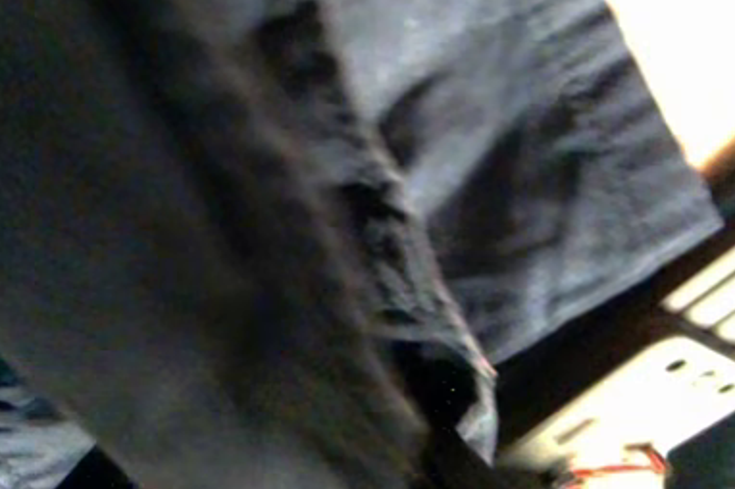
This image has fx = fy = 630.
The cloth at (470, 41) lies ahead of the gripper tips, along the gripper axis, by 5.8 centimetres.
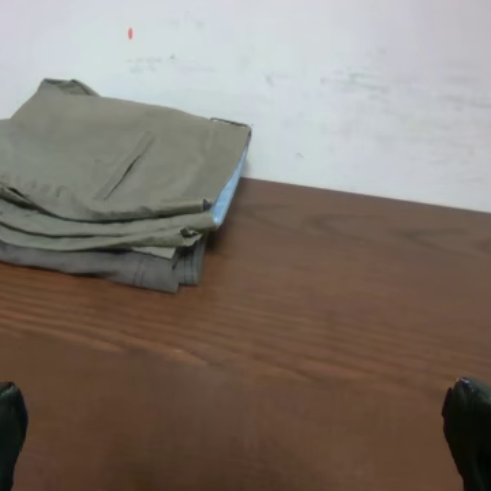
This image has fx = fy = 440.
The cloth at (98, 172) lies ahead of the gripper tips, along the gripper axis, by 36.9 centimetres.
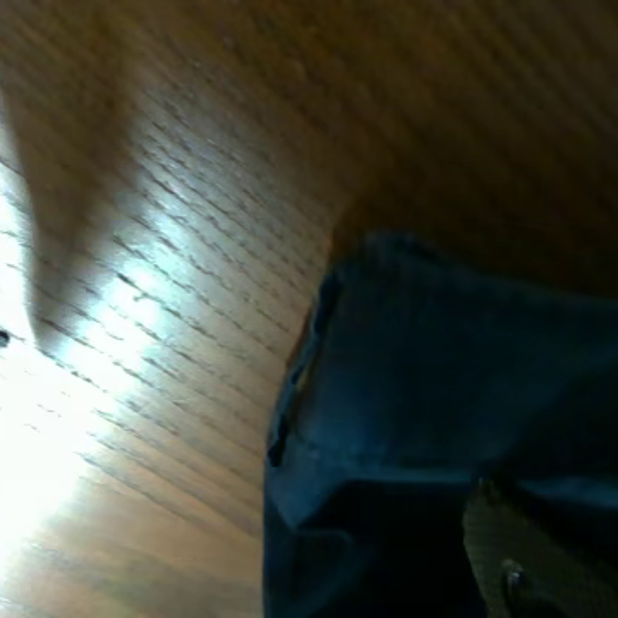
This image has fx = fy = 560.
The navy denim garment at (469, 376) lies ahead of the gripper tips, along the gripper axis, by 0.9 centimetres.
